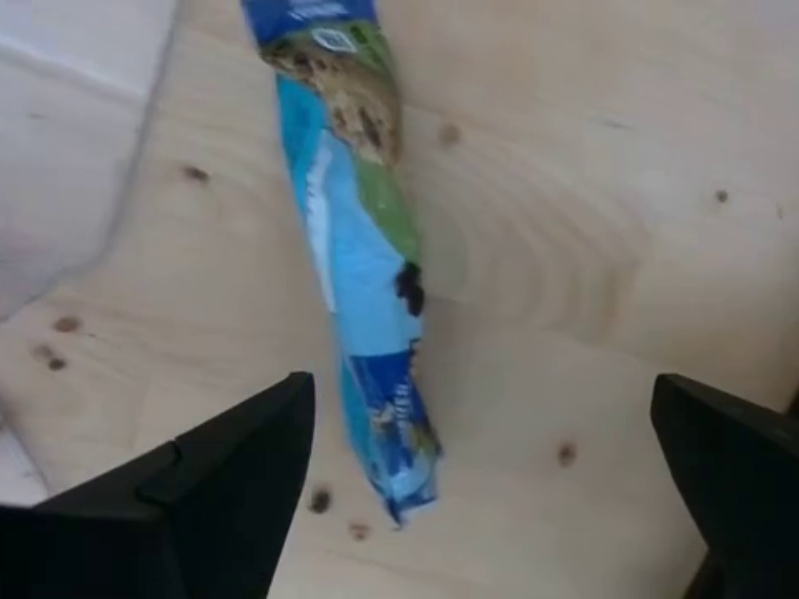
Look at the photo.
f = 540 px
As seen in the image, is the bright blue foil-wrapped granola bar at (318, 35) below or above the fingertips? Above
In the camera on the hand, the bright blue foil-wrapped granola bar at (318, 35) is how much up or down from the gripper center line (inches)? 2.7 in up
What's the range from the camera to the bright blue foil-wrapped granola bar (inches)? About 4.5 in
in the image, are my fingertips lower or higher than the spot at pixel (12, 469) Higher
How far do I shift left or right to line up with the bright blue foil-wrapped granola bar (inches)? 1.4 in left
